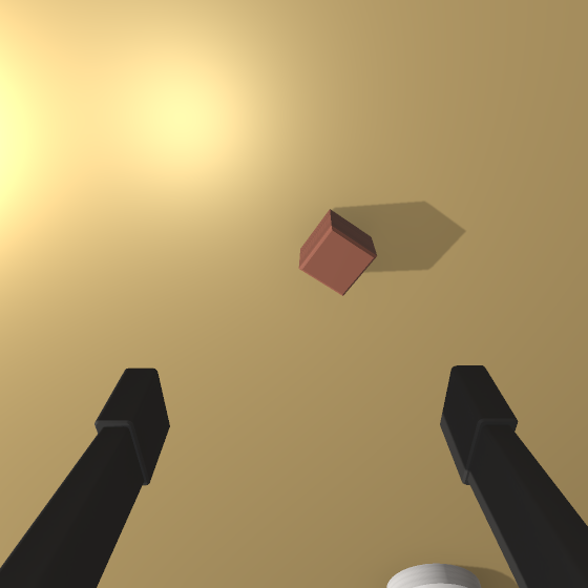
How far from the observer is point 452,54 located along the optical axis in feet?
0.618

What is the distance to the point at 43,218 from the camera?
0.236m

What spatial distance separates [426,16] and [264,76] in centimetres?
7.6

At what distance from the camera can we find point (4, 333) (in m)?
0.278

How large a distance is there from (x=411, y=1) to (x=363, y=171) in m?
0.074

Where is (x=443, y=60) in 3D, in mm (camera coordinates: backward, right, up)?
(-190, 68, 106)

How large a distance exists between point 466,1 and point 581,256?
0.480 ft

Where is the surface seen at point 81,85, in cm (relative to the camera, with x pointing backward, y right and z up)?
(-20.1, -10.3, 10.1)

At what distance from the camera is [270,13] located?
0.184m

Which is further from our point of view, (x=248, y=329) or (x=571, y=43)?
(x=248, y=329)

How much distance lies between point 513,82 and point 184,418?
0.948ft

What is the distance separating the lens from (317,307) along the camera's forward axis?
257mm

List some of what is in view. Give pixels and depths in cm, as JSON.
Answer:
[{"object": "cube", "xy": [336, 253], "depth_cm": 20.8}]

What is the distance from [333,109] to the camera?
202 millimetres

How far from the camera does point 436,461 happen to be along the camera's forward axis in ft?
1.052

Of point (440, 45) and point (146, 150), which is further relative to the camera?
point (146, 150)

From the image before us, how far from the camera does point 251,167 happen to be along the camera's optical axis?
217 mm

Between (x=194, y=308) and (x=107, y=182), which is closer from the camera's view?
(x=107, y=182)
